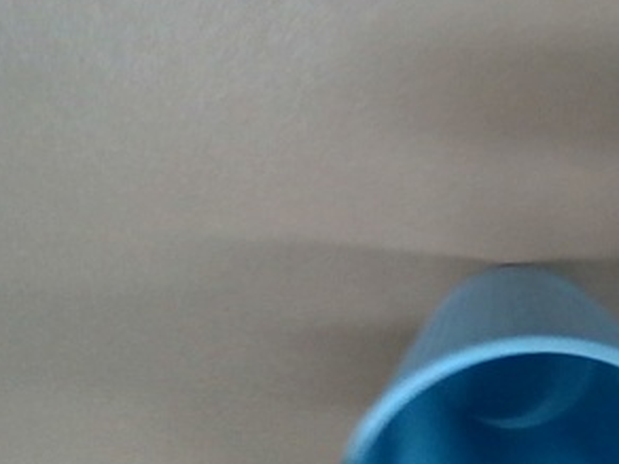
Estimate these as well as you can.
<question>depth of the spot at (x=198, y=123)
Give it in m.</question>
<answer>about 0.252 m</answer>
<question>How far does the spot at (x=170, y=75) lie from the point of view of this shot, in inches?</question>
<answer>about 9.8 in</answer>
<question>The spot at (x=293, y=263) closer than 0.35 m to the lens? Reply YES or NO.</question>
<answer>YES</answer>
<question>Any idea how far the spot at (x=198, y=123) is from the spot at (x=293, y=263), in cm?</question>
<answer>about 5.0 cm</answer>
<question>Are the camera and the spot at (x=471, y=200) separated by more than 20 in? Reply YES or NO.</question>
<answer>NO</answer>
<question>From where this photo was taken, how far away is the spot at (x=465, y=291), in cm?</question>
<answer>about 22.6 cm</answer>
